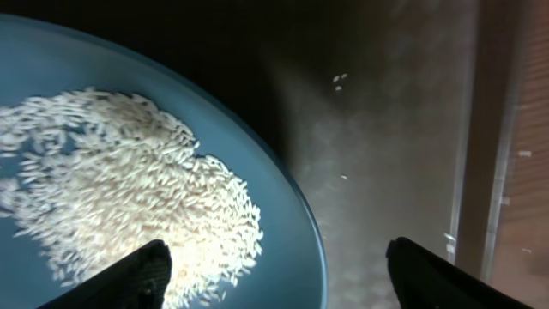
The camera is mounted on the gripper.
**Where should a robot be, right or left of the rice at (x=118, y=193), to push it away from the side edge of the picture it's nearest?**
left

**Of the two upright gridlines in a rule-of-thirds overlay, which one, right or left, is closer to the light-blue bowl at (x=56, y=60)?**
left

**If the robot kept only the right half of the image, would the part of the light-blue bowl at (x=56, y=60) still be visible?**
no

